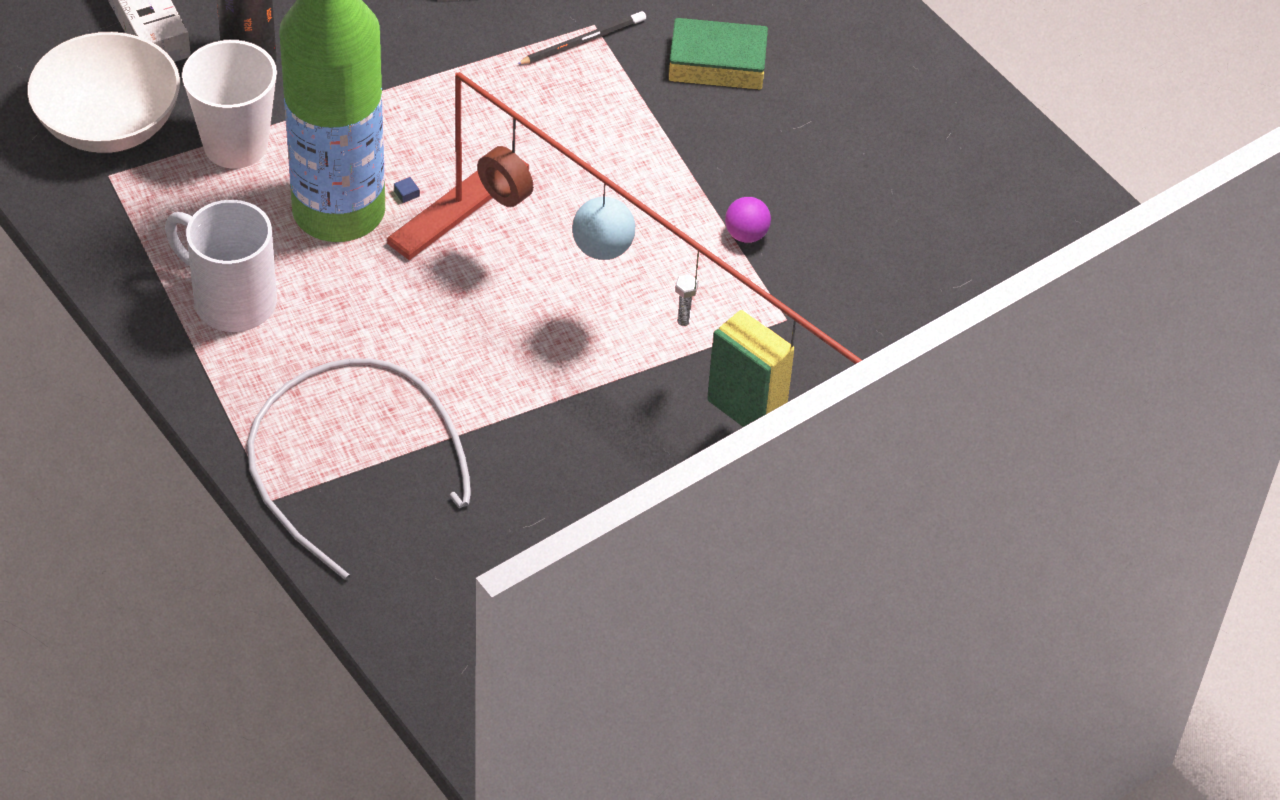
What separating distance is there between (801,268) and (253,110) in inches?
20.84

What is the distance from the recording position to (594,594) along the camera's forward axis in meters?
2.21

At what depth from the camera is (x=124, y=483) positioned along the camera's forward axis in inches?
138.09

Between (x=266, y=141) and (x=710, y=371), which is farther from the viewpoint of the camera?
(x=266, y=141)

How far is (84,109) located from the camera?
113.25 inches

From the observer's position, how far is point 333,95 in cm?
263.7

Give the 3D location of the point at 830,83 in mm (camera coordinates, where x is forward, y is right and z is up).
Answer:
(2948, 187, 311)

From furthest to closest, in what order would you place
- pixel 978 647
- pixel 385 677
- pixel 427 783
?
pixel 427 783
pixel 978 647
pixel 385 677

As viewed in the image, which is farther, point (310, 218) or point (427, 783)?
point (427, 783)

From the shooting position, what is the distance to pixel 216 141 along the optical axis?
2808 mm

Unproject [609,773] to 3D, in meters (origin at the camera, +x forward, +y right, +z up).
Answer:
(2.434, -0.025, -0.303)

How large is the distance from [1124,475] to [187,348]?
850 mm

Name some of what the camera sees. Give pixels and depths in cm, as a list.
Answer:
- bowl (104, 91): 289.0 cm

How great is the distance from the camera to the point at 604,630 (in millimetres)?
2254

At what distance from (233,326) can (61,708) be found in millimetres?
776

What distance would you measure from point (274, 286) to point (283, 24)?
9.64 inches

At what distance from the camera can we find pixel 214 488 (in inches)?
103.12

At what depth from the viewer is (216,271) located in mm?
2654
